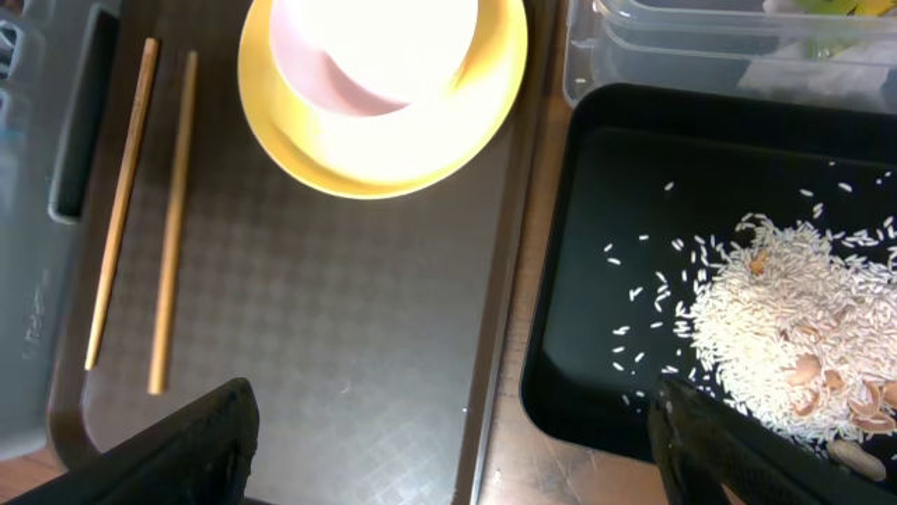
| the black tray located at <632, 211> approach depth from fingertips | 18.2 centimeters |
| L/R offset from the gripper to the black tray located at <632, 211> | right 11.0 centimeters |
